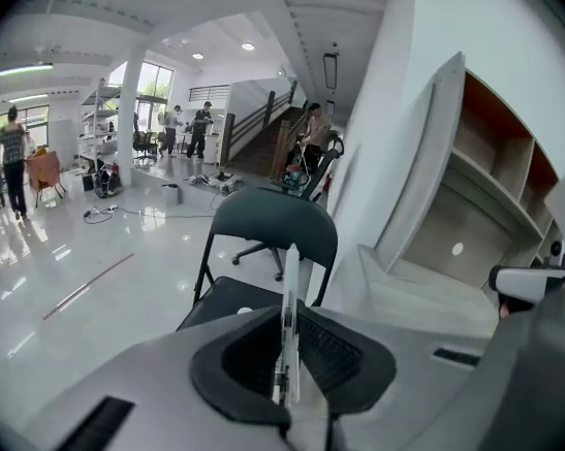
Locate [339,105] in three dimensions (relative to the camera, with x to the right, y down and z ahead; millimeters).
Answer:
(1592, -3482, 3722)

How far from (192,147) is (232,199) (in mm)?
3815

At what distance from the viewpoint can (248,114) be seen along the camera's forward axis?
3.901 metres

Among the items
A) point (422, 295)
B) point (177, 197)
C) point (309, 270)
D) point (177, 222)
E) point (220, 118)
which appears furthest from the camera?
point (220, 118)

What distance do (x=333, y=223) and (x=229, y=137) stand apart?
157.42 inches

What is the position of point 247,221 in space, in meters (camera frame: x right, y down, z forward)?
(-0.117, -0.014, 0.514)

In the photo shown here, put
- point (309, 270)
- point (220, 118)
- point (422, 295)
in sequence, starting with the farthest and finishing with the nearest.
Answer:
point (220, 118) → point (309, 270) → point (422, 295)

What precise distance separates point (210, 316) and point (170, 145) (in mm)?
4127

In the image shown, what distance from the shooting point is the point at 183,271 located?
1114 millimetres

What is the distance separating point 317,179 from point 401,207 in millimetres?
643

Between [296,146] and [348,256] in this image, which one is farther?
[296,146]

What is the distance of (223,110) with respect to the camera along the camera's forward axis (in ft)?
10.640

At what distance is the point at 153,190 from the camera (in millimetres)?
2099

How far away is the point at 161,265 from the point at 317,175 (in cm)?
140.0

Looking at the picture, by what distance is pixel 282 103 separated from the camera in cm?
524.6

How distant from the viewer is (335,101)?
11.844 feet

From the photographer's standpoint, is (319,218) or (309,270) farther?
(309,270)

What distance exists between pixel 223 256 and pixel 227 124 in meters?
3.446

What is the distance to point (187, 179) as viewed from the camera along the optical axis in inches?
83.70

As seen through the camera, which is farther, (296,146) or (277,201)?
(296,146)

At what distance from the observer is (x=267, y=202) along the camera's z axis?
0.516m

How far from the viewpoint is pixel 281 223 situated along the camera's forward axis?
1.662ft

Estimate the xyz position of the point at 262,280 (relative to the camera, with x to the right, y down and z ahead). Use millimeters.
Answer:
(-158, 433, 1181)
